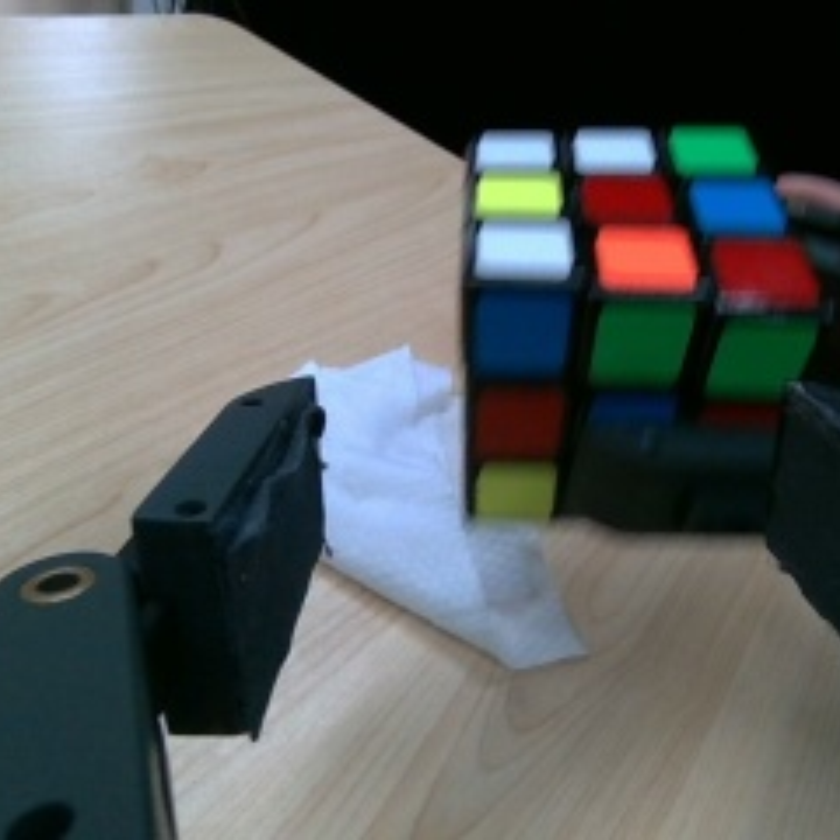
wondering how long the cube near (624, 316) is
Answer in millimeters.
about 75 mm

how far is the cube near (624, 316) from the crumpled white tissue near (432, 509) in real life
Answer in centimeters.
about 15.7 cm

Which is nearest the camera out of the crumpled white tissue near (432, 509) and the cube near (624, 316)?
the cube

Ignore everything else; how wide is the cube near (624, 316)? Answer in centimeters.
about 5.3 cm

